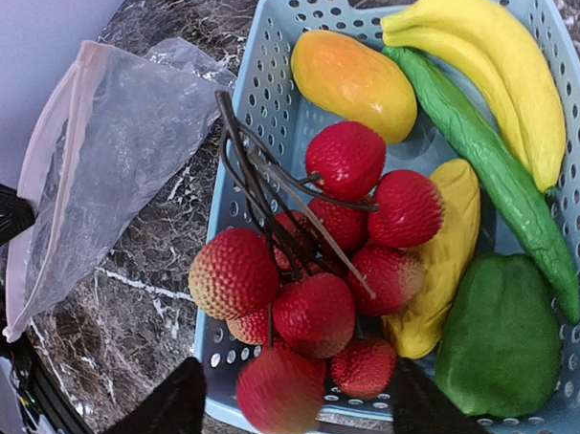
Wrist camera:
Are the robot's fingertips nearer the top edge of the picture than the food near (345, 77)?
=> no
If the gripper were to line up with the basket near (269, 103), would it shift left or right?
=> left
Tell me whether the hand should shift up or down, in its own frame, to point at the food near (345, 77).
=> up
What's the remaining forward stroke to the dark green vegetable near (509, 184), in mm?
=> 86
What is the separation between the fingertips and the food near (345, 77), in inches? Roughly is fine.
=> 7
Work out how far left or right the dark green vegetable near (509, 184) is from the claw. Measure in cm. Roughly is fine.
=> right: 12
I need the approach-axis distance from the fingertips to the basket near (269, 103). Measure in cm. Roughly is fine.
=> 18
